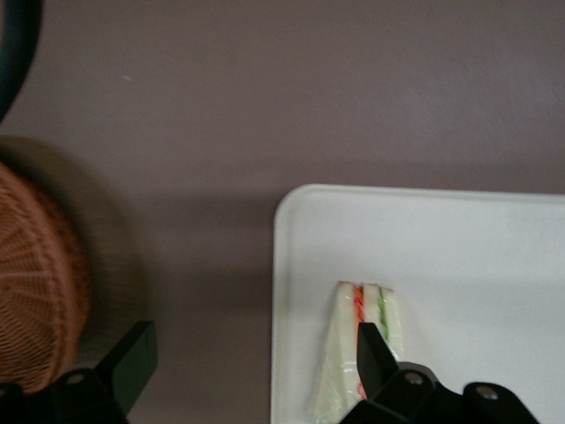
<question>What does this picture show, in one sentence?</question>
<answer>It shows a wrapped sandwich on a white tray, with part of a woven basket to the left and dark gripper fingers at the bottom edge.</answer>
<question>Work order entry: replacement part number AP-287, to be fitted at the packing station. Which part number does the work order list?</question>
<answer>The work order lists part number AP-287.</answer>
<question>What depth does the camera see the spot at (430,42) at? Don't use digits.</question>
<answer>two hundred fifty-one millimetres</answer>
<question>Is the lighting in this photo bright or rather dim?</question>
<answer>The lighting is rather dim, with soft shadows on the surface.</answer>
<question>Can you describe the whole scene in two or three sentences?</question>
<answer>A white tray with rounded corners lies on a plain brownish-grey surface, holding what looks like a wedge sandwich in clear wrapping. Part of an orange-brown woven basket is visible at the left edge, with a dark curved object above it. Two black gripper fingers reach in from the bottom.</answer>
